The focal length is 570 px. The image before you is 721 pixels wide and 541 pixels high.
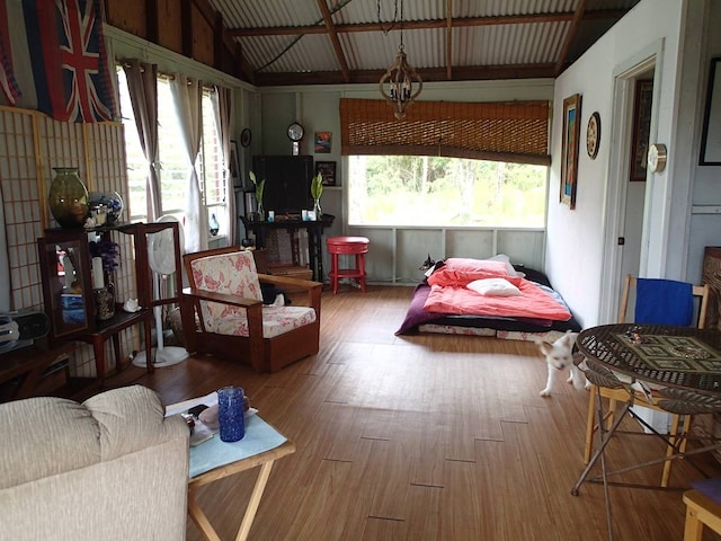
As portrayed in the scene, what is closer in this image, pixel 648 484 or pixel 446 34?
pixel 648 484

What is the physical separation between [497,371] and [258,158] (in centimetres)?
394

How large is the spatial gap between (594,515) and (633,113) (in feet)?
9.25

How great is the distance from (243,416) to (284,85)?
5.99m

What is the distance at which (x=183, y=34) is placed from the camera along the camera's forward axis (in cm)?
538

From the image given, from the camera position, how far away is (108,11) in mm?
4188

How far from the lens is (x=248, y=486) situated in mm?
2670

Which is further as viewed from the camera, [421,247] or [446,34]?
[421,247]

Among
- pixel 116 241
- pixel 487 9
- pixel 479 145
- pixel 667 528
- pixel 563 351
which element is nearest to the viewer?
pixel 667 528

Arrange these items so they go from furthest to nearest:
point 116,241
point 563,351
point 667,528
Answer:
point 116,241 > point 563,351 > point 667,528

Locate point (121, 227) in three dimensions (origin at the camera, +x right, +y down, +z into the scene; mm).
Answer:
(-1560, -283, 3703)

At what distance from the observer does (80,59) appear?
3.68 meters

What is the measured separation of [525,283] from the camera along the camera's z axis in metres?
6.02

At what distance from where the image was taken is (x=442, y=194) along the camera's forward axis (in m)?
7.16

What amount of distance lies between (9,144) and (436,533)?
303 cm

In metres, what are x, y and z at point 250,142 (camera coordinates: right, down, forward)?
(-1.36, -1.58, 7.02)

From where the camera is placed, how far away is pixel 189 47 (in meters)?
5.42

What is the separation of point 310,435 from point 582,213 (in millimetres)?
3228

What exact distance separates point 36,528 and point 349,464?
181cm

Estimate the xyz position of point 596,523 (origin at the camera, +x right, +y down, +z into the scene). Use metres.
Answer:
(0.99, 1.06, 2.37)

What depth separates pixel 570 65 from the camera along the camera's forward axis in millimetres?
5848

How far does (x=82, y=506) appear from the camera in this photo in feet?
4.19

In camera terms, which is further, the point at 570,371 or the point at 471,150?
the point at 471,150
